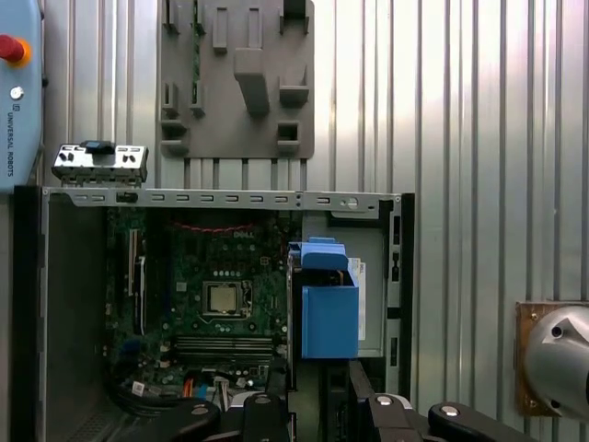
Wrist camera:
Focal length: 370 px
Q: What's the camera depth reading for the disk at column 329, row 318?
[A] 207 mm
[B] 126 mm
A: [B]
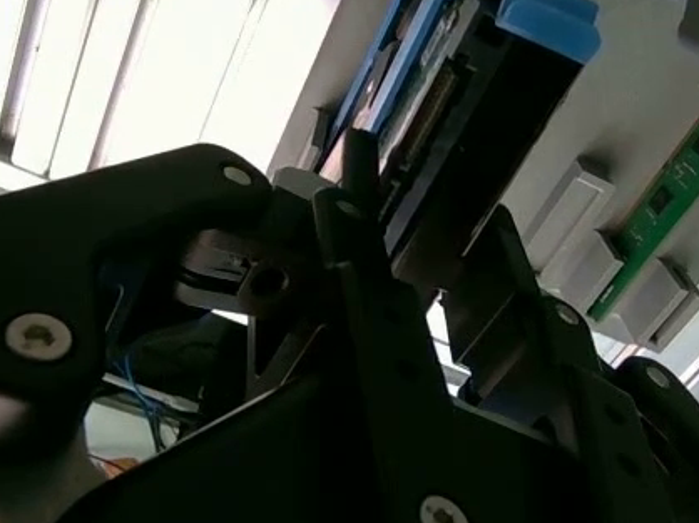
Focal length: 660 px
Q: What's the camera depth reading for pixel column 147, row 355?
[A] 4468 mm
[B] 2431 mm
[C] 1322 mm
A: [C]
